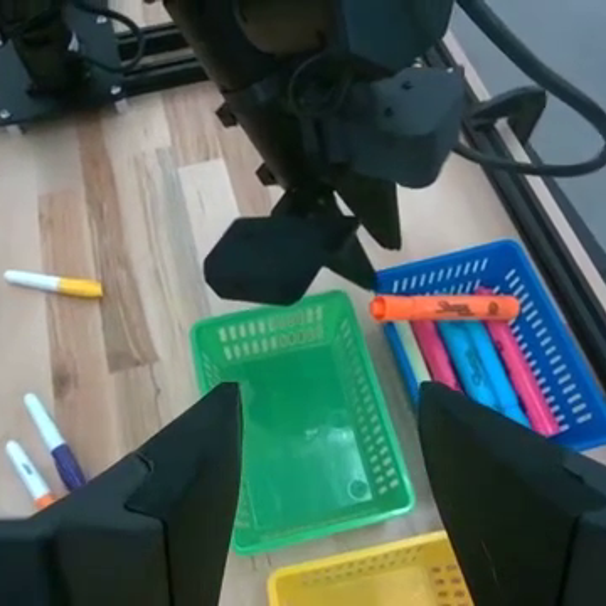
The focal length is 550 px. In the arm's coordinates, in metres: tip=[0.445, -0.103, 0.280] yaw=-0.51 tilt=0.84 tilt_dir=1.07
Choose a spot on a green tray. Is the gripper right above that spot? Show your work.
Green tray: pixel (302, 419)
Going straight down, the gripper lands at: (296, 531)
Offset right in the picture ≈ 0.006 m
Offset up in the picture ≈ 0.078 m
Picture right, in the arm's axes = (cos(yaw), sin(yaw)) = (cos(-0.51), sin(-0.51)) = (0.873, -0.488)
Picture up, in the arm's axes = (-sin(yaw), cos(yaw)) = (0.488, 0.873)
Move = offset right × picture right + offset up × picture up = 0.006 × (0.873, -0.488) + 0.078 × (0.488, 0.873) = (0.043, 0.065) m
New position = tip + move = (0.445, -0.103) + (0.043, 0.065) = (0.488, -0.038) m
Distance to move = √(0.043² + 0.065²) = 0.078 m
Lined up (within 0.02 m)? 0.078 ≥ 0.02, so no
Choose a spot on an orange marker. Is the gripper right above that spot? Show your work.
Orange marker: pixel (445, 310)
Going straight down, the gripper lands at: (296, 531)
Offset right in the picture ≈ 0.103 m
Offset up in the picture ≈ 0.137 m
Picture right, in the arm's axes = (cos(yaw), sin(yaw)) = (cos(-0.51), sin(-0.51)) = (0.873, -0.488)
Picture up, in the arm's axes = (-sin(yaw), cos(yaw)) = (0.488, 0.873)
Move = offset right × picture right + offset up × picture up = 0.103 × (0.873, -0.488) + 0.137 × (0.488, 0.873) = (0.157, 0.069) m
New position = tip + move = (0.445, -0.103) + (0.157, 0.069) = (0.602, -0.034) m
Distance to move = √(0.157² + 0.069²) = 0.171 m
Lined up (within 0.02 m)? 0.171 ≥ 0.02, so no
